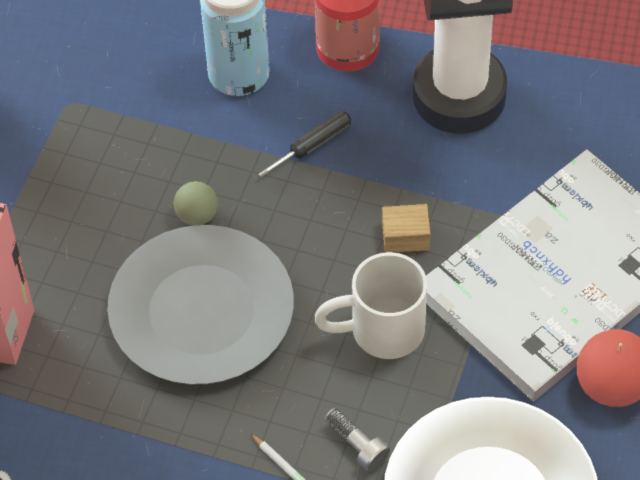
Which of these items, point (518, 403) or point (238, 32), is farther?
point (238, 32)

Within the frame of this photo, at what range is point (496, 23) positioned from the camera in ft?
10.453

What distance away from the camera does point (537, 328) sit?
6.218 feet

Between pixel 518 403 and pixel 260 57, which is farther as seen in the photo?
pixel 260 57

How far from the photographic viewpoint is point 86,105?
6.806 ft

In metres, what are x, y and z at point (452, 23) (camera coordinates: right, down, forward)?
(0.126, -0.205, 1.933)

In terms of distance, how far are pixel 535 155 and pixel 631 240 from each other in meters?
0.145

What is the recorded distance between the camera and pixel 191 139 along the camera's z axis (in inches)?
80.64

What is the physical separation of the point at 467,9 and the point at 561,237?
23.8 cm

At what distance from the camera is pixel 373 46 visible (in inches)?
81.87

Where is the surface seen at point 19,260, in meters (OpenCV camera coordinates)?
(-0.275, 0.019, 1.862)

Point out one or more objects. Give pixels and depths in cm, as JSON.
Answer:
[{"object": "block", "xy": [406, 228], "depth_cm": 195.0}, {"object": "screwdriver", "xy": [315, 138], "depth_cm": 202.4}]

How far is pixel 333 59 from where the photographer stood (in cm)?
208.2

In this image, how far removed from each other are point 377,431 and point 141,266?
0.929 feet

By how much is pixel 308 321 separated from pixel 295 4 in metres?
1.363

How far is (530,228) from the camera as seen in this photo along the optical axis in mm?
1956

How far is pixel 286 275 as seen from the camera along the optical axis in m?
1.938
